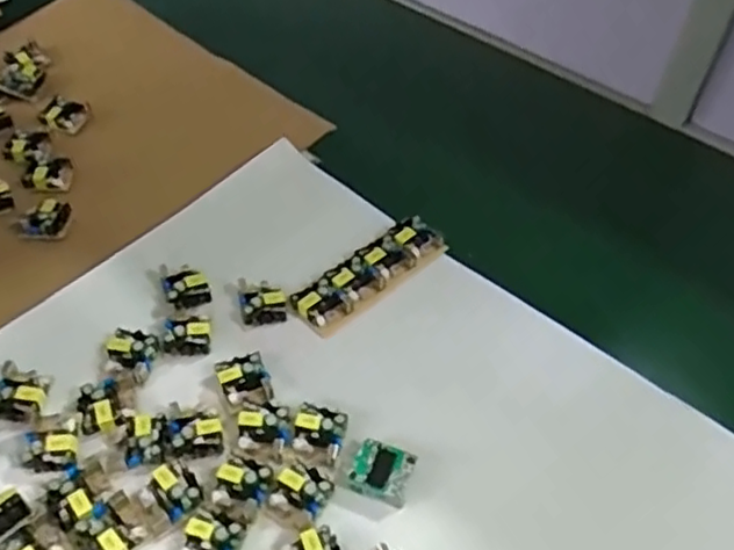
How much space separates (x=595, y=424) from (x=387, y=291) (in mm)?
181

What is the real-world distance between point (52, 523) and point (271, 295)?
0.21m

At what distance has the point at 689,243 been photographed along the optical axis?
0.78 metres

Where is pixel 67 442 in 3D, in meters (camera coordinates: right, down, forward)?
(-0.190, 0.107, 0.481)

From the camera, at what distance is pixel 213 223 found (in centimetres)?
61.1

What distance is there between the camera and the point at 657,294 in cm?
79.2

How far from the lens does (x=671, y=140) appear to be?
75.5 centimetres

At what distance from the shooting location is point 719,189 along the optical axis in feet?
2.50

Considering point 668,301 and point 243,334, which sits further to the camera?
point 668,301

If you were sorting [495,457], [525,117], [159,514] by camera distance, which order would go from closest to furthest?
[159,514] < [495,457] < [525,117]

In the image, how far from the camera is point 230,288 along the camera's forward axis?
57.9 cm

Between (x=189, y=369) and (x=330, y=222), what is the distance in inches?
6.60

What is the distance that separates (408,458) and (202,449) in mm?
134

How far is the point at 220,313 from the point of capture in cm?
56.8

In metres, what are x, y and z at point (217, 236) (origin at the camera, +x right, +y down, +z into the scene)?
(-0.120, -0.031, 0.608)

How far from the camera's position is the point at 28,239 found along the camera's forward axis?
2.062 feet

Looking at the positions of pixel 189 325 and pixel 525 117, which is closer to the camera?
pixel 189 325

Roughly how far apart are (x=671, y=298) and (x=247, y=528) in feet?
1.73

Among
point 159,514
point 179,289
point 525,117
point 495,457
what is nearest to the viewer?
point 159,514

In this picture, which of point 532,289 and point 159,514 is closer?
point 159,514

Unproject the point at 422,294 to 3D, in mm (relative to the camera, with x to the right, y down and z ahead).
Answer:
(43, 15, 590)

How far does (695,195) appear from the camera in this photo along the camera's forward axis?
766 millimetres

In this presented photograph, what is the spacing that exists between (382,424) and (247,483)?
10.2 cm
